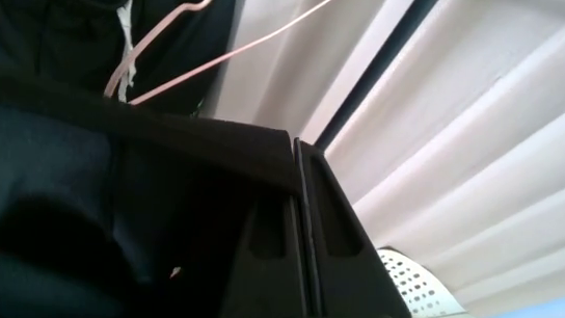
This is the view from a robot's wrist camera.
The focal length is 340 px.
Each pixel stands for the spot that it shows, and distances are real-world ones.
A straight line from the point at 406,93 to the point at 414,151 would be 0.120 m long.
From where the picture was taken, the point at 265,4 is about 0.546 m away.
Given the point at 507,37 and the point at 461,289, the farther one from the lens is the point at 461,289.
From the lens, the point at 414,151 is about 0.692 m away.
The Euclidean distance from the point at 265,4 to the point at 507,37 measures 0.377 m.
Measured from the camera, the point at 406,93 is 0.655 m away.
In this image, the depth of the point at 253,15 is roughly 0.550 m.
